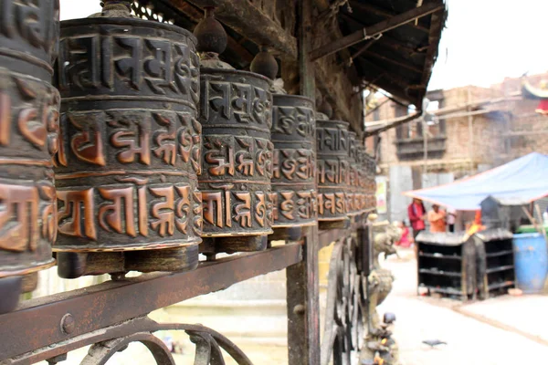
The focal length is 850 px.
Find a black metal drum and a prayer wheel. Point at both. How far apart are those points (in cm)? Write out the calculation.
Black metal drum: pixel (127, 147), depth ~ 108.9 cm
Prayer wheel: pixel (233, 148), depth ~ 139.2 cm
Difference in the image plane ~ 12.2 cm
Depth difference = 139.2 - 108.9 = 30.3 cm
Total distance = sqrt(difference in the image plane**2 + depth difference**2) = sqrt(12.2**2 + 30.3**2) = 32.7 cm
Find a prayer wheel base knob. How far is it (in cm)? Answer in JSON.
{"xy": [126, 261], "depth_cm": 118.1}
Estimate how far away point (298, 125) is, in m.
1.733
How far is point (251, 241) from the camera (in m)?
1.440
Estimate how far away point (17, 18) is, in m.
0.881
